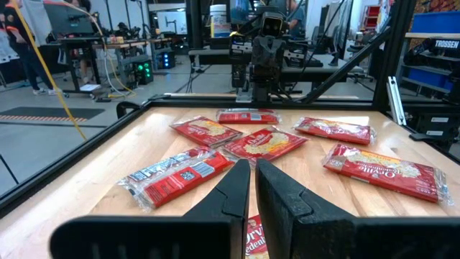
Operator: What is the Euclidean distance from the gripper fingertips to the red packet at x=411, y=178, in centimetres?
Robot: 38.3 cm
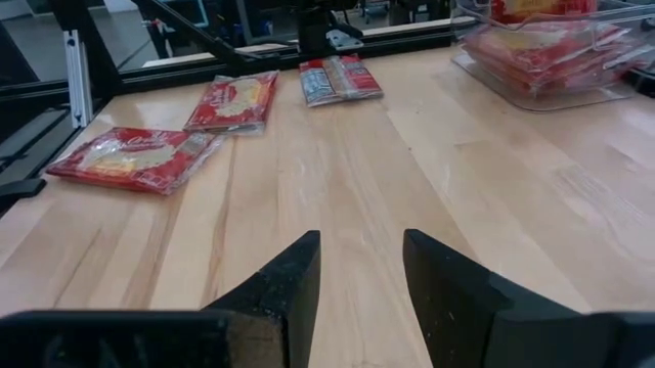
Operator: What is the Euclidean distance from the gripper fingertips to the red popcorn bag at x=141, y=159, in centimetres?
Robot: 32.4 cm
